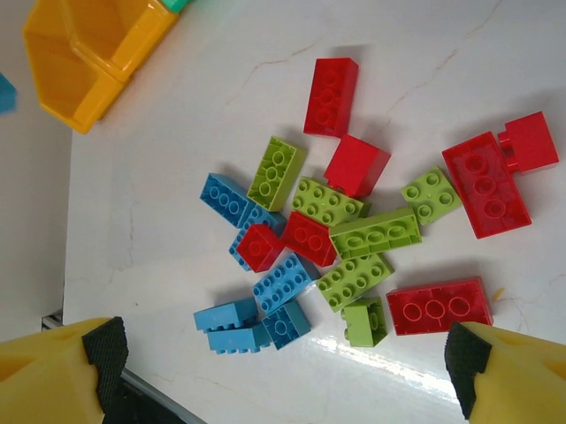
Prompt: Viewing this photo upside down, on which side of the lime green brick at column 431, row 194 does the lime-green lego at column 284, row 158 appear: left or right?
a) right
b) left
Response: a

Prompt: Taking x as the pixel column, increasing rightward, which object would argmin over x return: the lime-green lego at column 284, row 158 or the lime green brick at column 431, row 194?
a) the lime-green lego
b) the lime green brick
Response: a

